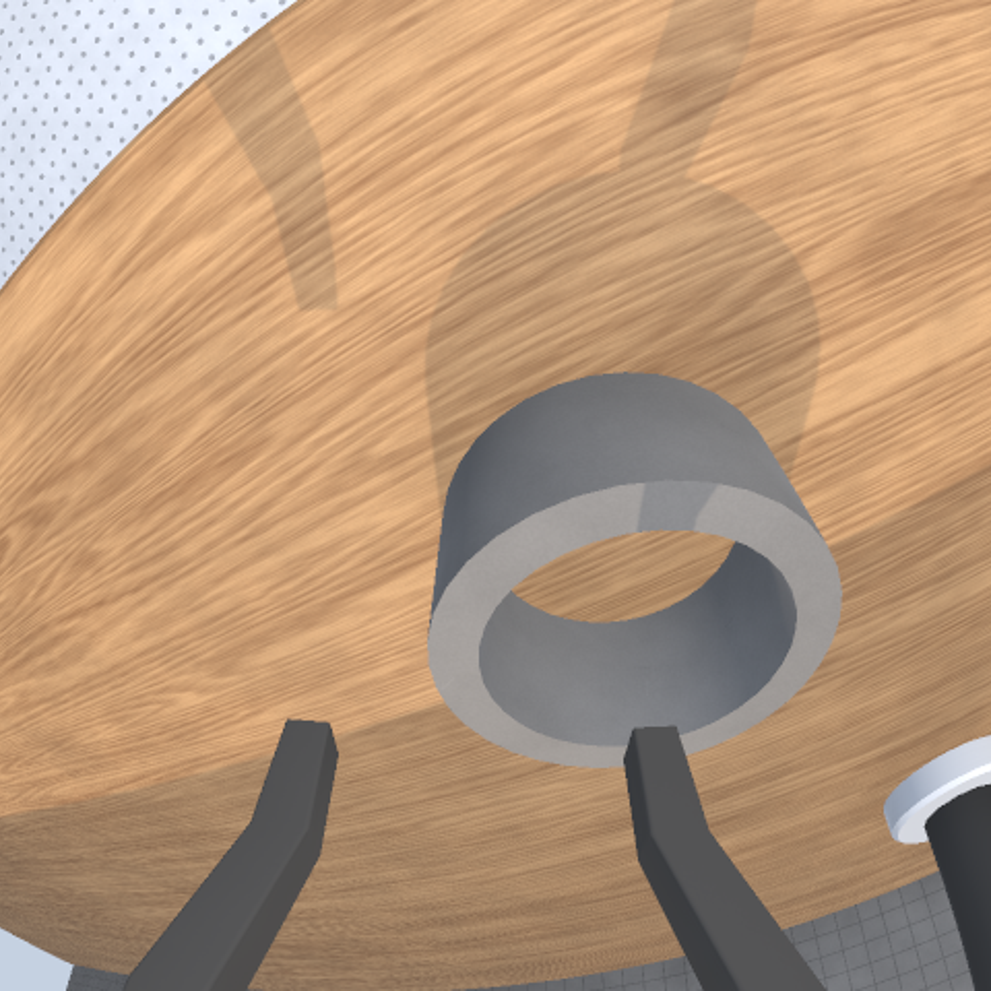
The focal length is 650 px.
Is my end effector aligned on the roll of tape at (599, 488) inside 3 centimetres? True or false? false
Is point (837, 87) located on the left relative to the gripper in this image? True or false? false
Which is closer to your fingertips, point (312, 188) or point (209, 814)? point (312, 188)
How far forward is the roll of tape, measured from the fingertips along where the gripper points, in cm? 2.3 centimetres
